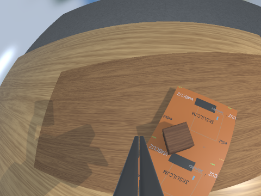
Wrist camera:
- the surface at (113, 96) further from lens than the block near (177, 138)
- Yes.
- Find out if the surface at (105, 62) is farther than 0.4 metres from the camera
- No.
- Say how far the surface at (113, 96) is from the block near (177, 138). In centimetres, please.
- 15.6 centimetres.
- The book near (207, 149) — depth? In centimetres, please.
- 14.7 centimetres.
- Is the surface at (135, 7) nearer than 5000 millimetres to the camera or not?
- Yes.
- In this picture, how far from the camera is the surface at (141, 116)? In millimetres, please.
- 218 millimetres.
